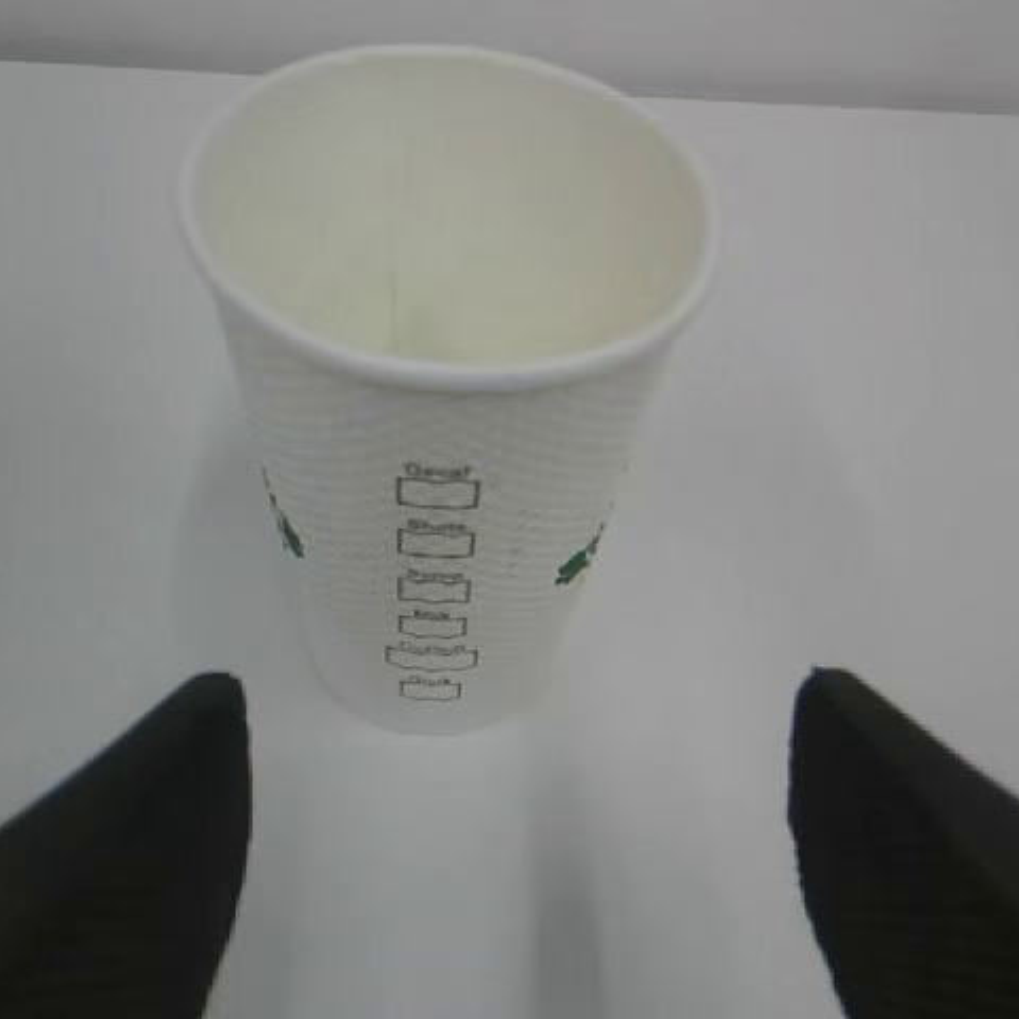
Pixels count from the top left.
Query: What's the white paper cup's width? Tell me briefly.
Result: Somewhere near 2.8 inches.
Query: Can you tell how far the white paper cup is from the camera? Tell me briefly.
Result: 8.5 inches from the camera.
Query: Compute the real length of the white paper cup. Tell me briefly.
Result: close to 4.3 inches
